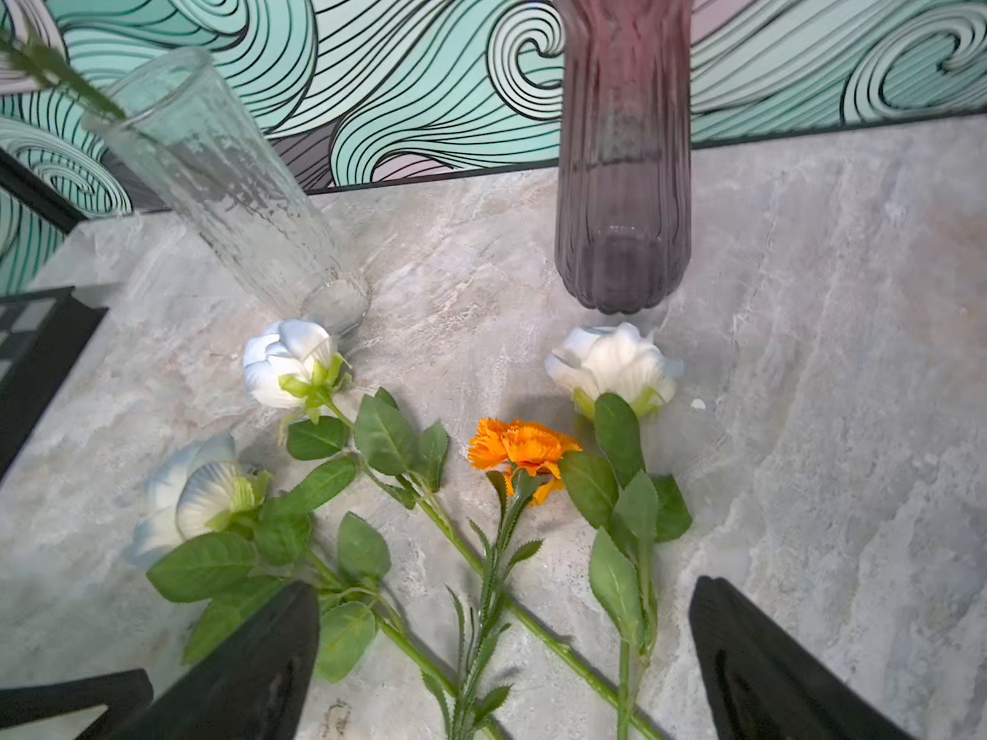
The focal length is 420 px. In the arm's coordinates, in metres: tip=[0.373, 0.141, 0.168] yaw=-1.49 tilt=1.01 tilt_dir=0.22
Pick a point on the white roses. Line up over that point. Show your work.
White roses: at (615, 365)
Spot straight below the gripper: (561, 620)
Error right in the picture: about 0.045 m
Error up in the picture: about 0.124 m
Picture right, in the arm's axes = (cos(yaw), sin(yaw)) = (cos(-1.49), sin(-1.49)) = (0.081, -0.997)
Picture up, in the arm's axes = (-sin(yaw), cos(yaw)) = (0.997, 0.081)
Move = error right * picture right + error up * picture up = 0.045 * (0.081, -0.997) + 0.124 * (0.997, 0.081) = (0.127, -0.035) m
Goal = tip + move = (0.373, 0.141) + (0.127, -0.035) = (0.500, 0.106) m
Length of the move = sqrt(0.127^2 + (-0.035)^2) = 0.132 m
Lined up before the move (within 0.02 m)? 0.132 >= 0.02, so no
